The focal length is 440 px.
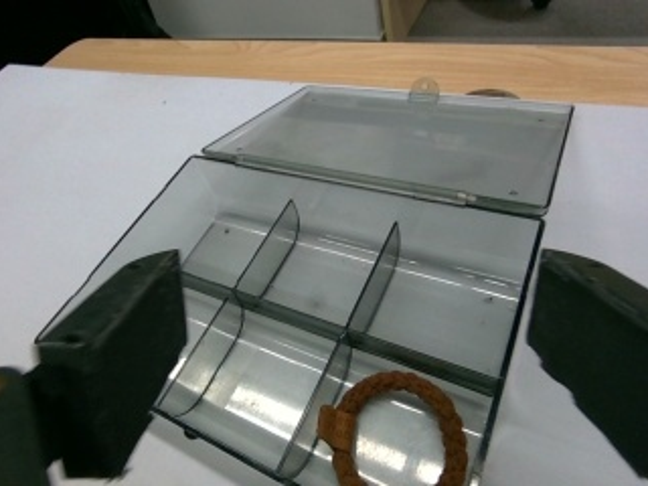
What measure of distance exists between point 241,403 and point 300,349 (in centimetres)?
3.5

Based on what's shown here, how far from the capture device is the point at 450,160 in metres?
0.226

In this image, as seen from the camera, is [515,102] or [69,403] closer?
[69,403]

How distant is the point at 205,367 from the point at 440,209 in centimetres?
12.8

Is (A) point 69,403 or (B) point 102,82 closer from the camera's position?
(A) point 69,403

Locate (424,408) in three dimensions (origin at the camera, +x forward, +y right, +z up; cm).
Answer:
(17.6, 4.0, -6.6)

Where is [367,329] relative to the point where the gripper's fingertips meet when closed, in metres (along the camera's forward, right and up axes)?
(0.089, 0.012, -0.033)

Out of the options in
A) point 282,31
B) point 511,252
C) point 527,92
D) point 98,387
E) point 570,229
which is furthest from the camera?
point 282,31

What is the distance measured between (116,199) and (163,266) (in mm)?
256

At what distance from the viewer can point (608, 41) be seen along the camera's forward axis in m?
1.264

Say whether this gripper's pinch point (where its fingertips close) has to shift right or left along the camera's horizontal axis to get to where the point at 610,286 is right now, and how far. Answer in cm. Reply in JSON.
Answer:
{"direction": "right", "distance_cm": 4.5}

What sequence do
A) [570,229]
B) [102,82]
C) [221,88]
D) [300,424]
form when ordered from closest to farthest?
[300,424] < [570,229] < [221,88] < [102,82]

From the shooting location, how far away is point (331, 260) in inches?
9.14

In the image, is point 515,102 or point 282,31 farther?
point 282,31

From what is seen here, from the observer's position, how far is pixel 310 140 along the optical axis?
0.260 meters

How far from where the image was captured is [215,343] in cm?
20.3

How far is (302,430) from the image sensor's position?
0.166 m

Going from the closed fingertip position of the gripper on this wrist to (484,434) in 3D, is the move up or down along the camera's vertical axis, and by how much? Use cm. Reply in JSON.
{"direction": "down", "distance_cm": 5.0}

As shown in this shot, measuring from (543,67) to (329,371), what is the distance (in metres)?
0.285

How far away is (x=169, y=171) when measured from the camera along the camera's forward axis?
0.316 m

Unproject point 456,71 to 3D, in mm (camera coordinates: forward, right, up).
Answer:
(346, 104, 135)

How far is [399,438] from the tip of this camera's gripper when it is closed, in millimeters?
94

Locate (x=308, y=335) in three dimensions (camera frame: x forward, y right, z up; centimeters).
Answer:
(20.7, -0.7, -4.3)

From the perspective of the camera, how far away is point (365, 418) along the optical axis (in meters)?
0.179

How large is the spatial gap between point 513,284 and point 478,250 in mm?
22

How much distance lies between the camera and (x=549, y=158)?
212 mm

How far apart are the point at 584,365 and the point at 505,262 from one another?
0.390ft
